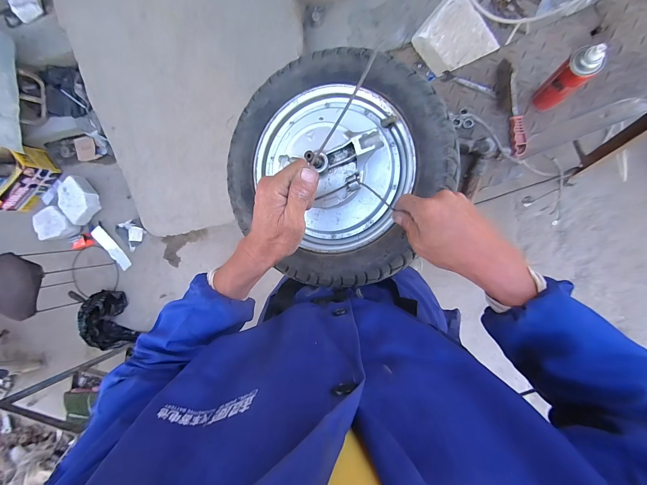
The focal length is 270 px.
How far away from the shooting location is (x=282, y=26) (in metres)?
1.267

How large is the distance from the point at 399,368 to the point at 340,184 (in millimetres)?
253

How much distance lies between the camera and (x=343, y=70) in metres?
0.424

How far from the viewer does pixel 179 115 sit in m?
1.478

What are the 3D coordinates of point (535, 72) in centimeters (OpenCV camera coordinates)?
(52.5, -42.3, 67.9)

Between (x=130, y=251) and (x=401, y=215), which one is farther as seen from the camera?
(x=130, y=251)

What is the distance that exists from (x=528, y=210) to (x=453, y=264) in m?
1.449

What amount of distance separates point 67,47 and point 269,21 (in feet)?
4.114

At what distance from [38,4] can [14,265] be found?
4.532 feet

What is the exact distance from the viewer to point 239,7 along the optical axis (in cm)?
127.5

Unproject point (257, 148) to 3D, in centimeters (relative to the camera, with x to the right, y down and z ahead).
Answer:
(-11.8, -16.7, 48.5)

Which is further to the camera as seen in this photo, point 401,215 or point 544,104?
point 544,104

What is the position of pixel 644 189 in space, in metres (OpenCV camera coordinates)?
(1.610, -0.265, 1.374)

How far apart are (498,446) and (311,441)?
138 millimetres

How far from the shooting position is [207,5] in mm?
1300

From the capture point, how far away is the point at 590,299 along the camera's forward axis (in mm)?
1700

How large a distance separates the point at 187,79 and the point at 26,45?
0.899m

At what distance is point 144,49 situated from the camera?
1.369 metres

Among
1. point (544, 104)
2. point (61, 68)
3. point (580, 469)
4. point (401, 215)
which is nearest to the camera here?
point (580, 469)

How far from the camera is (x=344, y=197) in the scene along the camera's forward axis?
406 millimetres

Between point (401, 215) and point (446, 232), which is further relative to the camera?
point (401, 215)

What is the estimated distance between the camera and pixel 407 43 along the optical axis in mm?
1329

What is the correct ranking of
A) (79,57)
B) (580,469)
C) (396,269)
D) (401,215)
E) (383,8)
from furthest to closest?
(79,57) → (383,8) → (396,269) → (401,215) → (580,469)
